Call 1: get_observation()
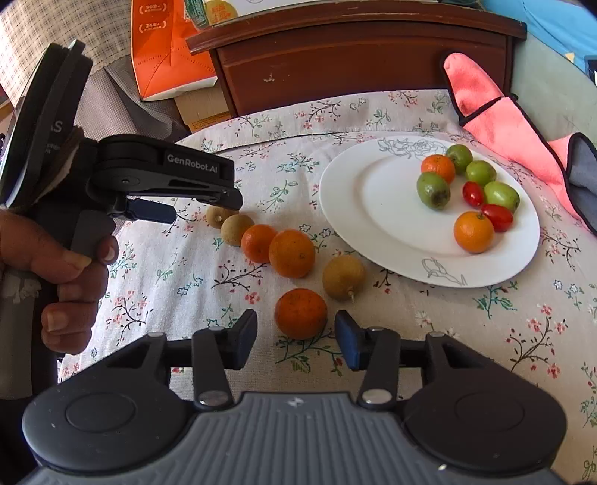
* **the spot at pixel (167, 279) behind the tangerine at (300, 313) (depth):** 0.076 m
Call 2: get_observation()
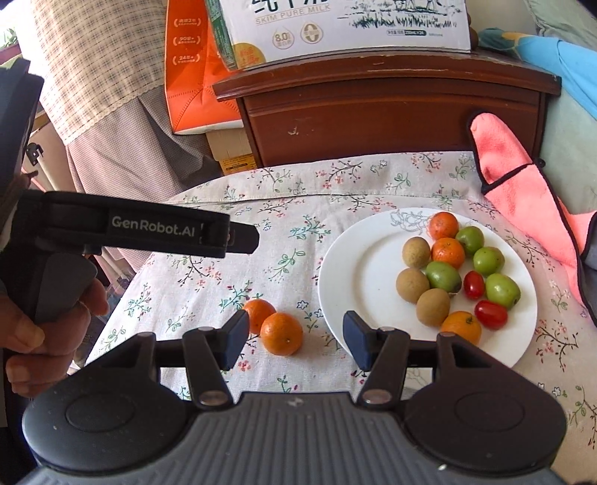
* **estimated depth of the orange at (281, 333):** 0.197 m
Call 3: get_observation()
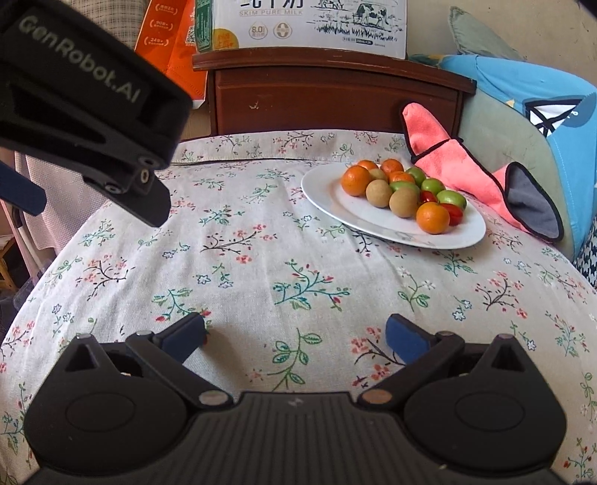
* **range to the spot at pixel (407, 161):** 0.423 m
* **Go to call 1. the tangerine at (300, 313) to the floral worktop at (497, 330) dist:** 0.130 m
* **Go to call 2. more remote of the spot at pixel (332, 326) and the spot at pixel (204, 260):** The spot at pixel (204, 260)
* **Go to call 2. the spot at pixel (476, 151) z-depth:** 0.293 m
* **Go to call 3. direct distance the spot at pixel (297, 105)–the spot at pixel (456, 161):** 0.274 m
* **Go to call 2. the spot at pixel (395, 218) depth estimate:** 0.288 m
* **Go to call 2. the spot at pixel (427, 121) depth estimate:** 0.311 m
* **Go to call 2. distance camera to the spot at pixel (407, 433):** 0.044 m
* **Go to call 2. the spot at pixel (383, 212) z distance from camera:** 0.319 m
